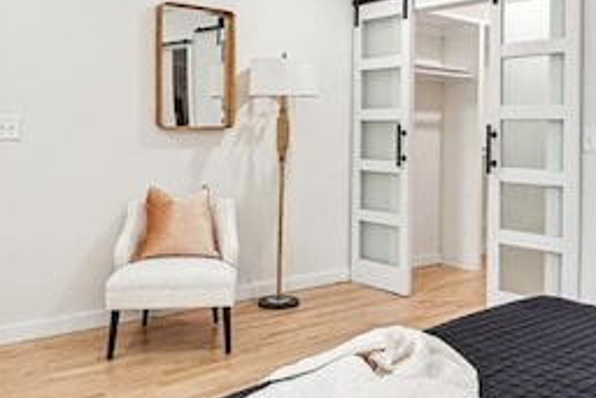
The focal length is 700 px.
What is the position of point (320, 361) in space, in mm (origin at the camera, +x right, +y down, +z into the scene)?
(65, 400, 1830)

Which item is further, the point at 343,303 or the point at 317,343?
the point at 343,303

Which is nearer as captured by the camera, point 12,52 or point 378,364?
point 378,364

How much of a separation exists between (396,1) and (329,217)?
1674mm

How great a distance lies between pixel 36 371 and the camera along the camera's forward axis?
362 cm

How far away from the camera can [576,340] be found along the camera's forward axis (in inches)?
82.7

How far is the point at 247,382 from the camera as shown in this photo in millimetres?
3381

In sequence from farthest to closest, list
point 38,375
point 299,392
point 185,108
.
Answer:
point 185,108, point 38,375, point 299,392

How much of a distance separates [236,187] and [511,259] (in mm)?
1861

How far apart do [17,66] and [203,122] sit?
114 centimetres

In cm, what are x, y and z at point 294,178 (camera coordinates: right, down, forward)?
(-1, -17, 511)

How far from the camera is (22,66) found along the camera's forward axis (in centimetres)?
393

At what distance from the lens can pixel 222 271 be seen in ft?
12.6

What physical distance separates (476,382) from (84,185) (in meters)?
3.03

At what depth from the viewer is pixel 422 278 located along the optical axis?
18.4 feet

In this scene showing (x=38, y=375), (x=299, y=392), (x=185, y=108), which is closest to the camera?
(x=299, y=392)

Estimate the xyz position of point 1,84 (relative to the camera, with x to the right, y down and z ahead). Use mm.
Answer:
(-1532, -618, 3880)

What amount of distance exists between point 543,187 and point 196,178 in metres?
2.18

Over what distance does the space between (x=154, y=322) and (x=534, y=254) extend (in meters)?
2.28

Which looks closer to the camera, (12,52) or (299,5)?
(12,52)

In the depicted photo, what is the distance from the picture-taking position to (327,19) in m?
5.12

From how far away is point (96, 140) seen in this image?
4224mm

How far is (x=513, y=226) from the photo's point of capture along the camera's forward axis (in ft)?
13.9
